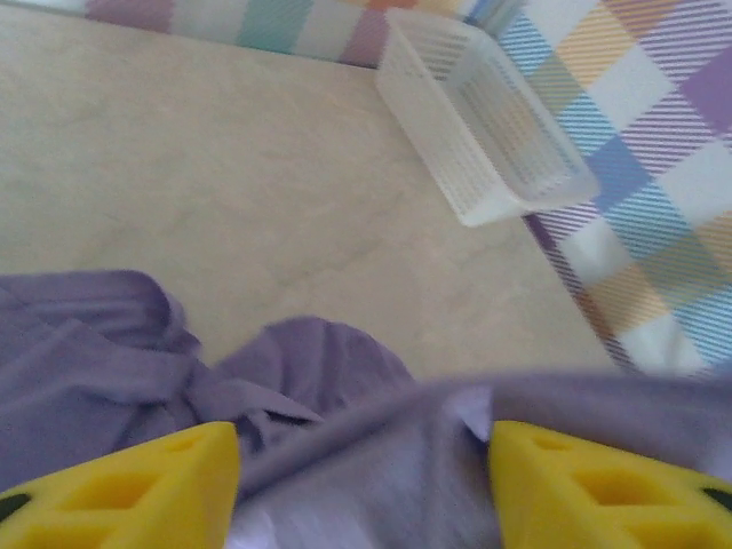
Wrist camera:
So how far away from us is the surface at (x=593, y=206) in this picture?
71.4 cm.
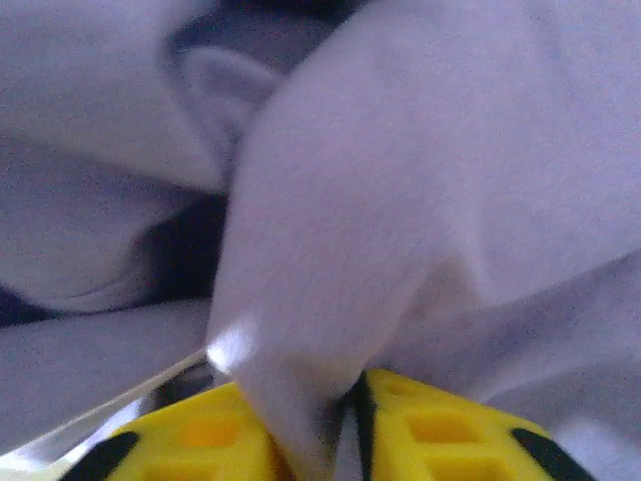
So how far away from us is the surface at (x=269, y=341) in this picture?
7.0 cm.
